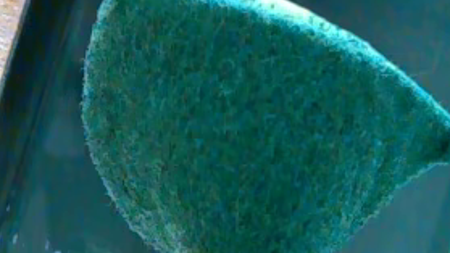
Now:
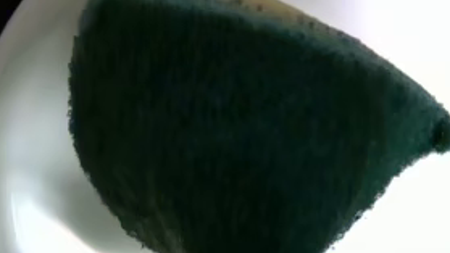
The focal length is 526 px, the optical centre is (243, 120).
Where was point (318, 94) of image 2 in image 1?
moved
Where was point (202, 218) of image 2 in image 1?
moved
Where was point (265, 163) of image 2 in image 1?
moved
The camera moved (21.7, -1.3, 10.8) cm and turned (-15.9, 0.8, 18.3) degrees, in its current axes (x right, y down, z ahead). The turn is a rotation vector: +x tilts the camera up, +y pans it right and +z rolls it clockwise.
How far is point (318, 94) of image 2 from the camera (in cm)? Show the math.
Same point in image 1: it moved, so can't triangulate
Estimated depth ≈ 7.5 cm
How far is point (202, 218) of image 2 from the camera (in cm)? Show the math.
Same point in image 1: it moved, so can't triangulate
Estimated depth ≈ 7.6 cm
